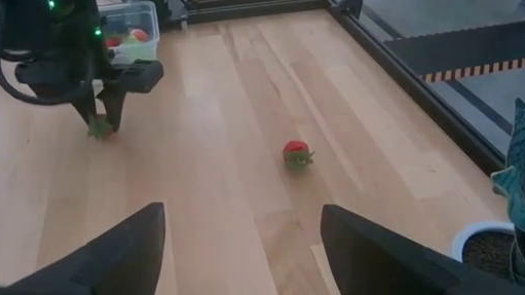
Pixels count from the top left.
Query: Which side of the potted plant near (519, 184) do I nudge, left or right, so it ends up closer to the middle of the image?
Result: Right
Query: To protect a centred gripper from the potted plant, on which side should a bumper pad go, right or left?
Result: Right
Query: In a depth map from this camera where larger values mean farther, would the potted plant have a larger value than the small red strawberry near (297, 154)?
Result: No
